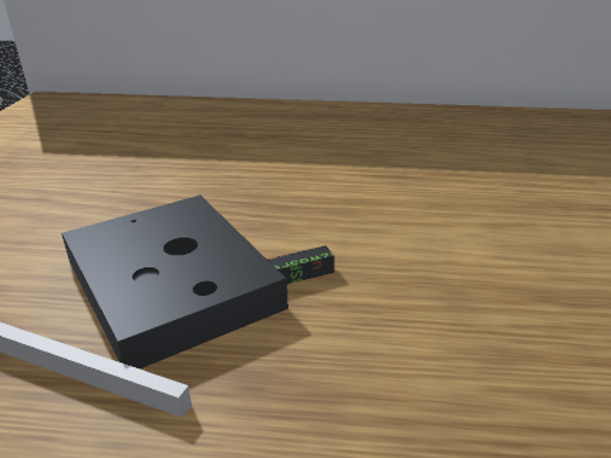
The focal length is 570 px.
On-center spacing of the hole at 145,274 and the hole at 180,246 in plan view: 4.6 centimeters
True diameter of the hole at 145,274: 2.1 centimeters
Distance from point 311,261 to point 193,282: 10.4 centimeters
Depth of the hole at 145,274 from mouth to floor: 0.4 centimeters
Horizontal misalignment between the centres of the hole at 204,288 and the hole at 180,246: 6.9 centimeters
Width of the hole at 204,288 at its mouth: 1.9 centimeters
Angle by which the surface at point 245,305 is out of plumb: 0 deg
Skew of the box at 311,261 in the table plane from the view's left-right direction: 21 deg
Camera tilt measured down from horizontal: 31 deg
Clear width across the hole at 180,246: 3.0 centimeters
